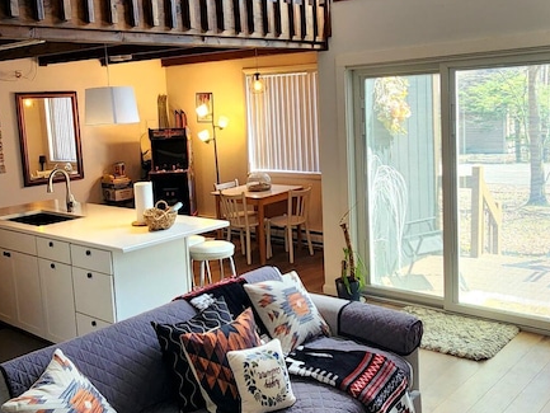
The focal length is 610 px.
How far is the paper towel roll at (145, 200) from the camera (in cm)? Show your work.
Edges: (143, 180), (145, 224)
Physical size ≈ 31.1 cm
Size in pixels = sqrt((145 - 143)^2 + (224 - 180)^2) = 44 px
Distance = focal length * physical size / size in pixels = 610 * 31.1 / 44 = 431.2 cm
